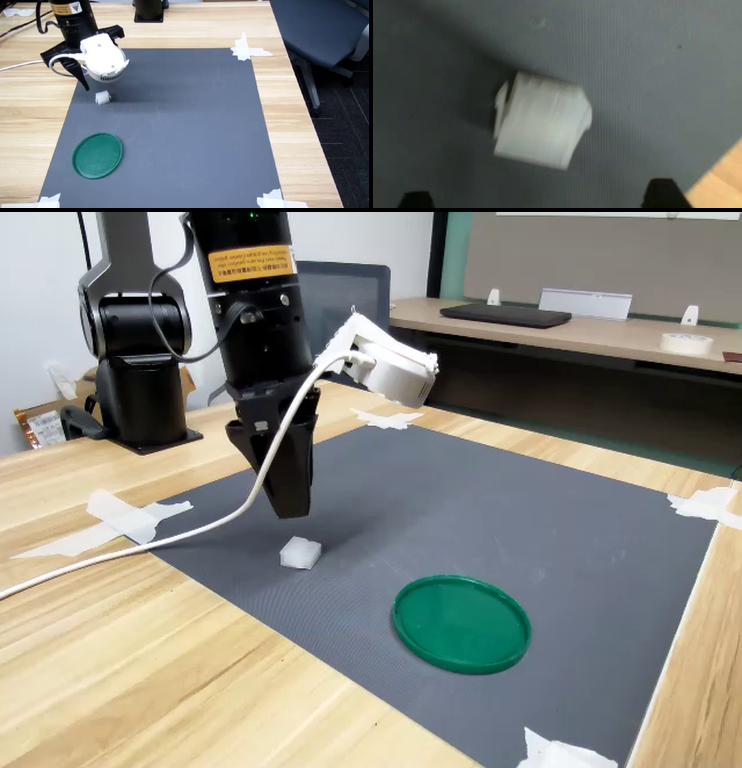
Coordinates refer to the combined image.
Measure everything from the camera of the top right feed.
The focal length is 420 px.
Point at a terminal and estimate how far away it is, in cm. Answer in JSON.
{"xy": [539, 118], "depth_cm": 13.3}
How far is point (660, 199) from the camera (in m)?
0.10
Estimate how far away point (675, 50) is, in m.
0.14
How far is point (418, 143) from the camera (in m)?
0.15
